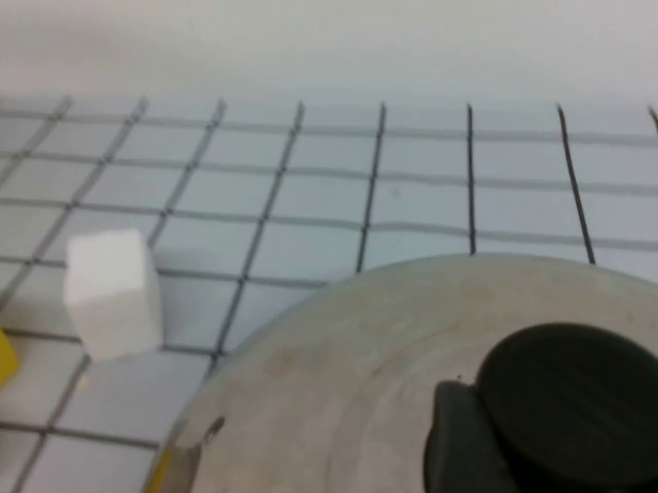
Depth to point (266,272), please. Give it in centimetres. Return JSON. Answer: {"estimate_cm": 28.6}
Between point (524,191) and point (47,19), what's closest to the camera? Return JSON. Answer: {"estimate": "point (524,191)"}
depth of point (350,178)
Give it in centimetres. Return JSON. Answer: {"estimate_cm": 34.1}
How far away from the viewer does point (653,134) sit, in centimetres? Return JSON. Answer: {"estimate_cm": 36.1}
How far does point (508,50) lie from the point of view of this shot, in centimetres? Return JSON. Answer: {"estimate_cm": 35.4}
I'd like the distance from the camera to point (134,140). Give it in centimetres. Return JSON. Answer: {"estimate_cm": 38.1}
